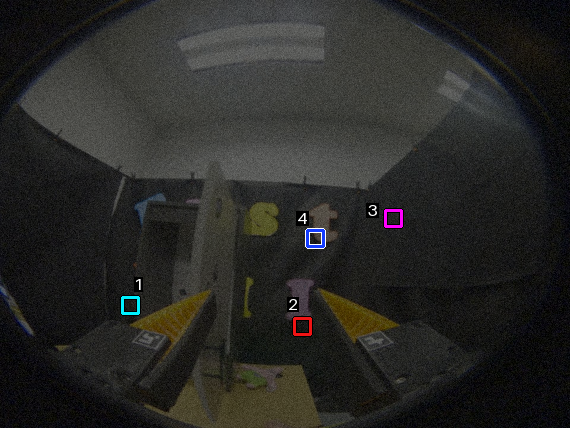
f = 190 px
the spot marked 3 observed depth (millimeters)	895
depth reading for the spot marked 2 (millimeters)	910
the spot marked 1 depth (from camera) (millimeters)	791
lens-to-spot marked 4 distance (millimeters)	1093
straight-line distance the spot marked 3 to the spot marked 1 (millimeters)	1704
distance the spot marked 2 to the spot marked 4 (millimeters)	602
